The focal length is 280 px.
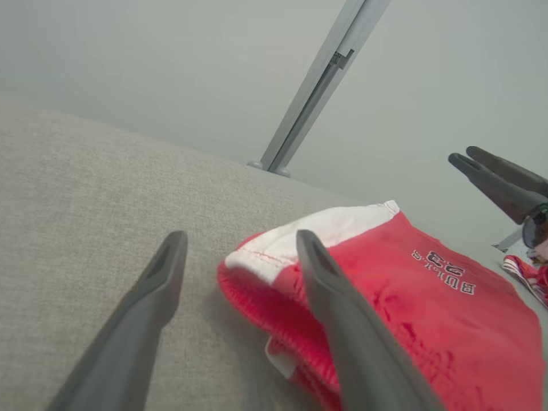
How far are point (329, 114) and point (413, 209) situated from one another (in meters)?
0.430

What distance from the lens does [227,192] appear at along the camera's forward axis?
22.9cm

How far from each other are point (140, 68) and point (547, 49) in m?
0.812

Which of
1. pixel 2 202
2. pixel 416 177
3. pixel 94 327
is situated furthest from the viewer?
pixel 416 177

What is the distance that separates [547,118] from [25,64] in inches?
43.96

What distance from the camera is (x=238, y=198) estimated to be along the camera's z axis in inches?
9.00

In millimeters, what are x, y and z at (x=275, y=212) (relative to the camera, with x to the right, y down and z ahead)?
(2, 6, 236)

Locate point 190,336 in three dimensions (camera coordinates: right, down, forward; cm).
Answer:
(-3.6, 5.8, 11.7)

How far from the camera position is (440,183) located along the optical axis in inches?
31.59

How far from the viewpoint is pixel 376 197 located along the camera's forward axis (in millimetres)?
787

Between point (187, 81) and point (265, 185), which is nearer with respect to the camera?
point (265, 185)

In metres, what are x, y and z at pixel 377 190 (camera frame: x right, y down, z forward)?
(0.274, -0.037, 0.773)

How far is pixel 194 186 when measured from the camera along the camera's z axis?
0.214 meters

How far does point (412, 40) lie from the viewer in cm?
54.3

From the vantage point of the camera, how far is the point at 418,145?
0.703 m

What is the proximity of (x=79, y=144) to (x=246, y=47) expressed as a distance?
1.229 ft

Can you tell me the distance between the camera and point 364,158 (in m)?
0.696

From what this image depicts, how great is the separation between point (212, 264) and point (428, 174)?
0.764 meters

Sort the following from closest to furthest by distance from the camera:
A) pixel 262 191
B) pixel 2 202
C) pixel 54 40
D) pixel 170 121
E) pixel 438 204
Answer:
pixel 2 202
pixel 262 191
pixel 54 40
pixel 170 121
pixel 438 204

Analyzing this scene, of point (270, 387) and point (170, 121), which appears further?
point (170, 121)

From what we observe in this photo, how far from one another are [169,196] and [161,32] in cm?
36.9

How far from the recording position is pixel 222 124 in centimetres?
55.1

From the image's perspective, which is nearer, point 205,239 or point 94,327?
point 94,327
